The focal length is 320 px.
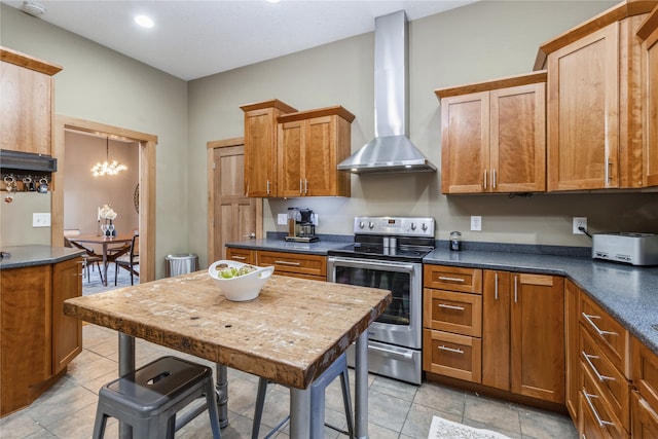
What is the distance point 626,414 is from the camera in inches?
43.4

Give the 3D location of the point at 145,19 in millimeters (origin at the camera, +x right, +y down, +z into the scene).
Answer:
(-1763, -1926, 3035)

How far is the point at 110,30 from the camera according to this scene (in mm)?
3201

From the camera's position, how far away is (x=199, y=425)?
1.92 metres

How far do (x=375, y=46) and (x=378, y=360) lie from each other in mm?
2791

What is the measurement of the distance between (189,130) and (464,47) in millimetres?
3570

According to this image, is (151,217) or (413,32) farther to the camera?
(151,217)

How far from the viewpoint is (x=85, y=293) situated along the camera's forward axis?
15.1 feet

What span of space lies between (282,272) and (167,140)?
265cm

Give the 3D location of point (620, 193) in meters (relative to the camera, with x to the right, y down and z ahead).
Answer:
(2.12, -0.19, 2.29)

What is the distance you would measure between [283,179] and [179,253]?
6.98 feet

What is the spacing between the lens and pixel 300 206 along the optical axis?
361 cm

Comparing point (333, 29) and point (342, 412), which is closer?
point (342, 412)

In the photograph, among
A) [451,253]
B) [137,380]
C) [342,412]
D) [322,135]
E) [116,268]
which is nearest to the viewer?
[137,380]

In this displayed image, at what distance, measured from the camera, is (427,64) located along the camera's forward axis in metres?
2.94

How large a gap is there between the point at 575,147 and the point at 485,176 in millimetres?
549

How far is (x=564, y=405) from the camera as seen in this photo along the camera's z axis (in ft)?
6.42

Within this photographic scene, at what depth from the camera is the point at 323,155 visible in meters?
3.06

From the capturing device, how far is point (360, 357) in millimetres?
1430

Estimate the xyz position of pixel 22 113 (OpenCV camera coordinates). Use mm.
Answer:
(-2286, -789, 2354)

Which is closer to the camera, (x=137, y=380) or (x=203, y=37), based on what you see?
(x=137, y=380)

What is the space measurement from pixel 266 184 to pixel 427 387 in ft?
7.65

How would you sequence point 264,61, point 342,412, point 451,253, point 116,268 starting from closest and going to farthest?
point 342,412, point 451,253, point 264,61, point 116,268
